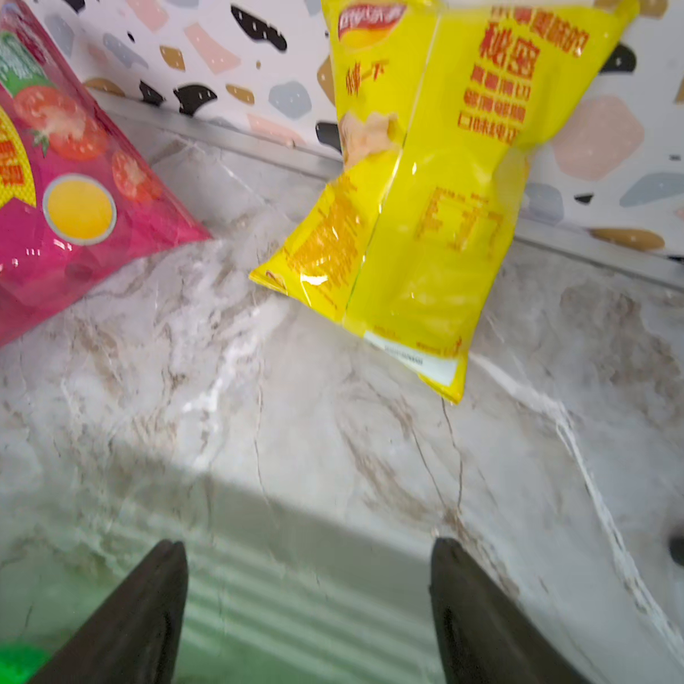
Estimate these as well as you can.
how far should the hand go to the side and up or down to be in front of the yellow bag at column 426, row 195
Options: 6.2 centimeters to the left, then 6.0 centimeters down | 6.2 centimeters to the right, then 6.0 centimeters down | 6.2 centimeters to the right, then 6.0 centimeters up | 6.2 centimeters to the left, then 6.0 centimeters up
6.2 centimeters to the right, then 6.0 centimeters up
Along the gripper's forward direction, how far do the fingertips have left to the yellow bag at column 426, row 195?
Options: 8.7 centimeters | 15.5 centimeters | 4.9 centimeters | 27.6 centimeters
15.5 centimeters
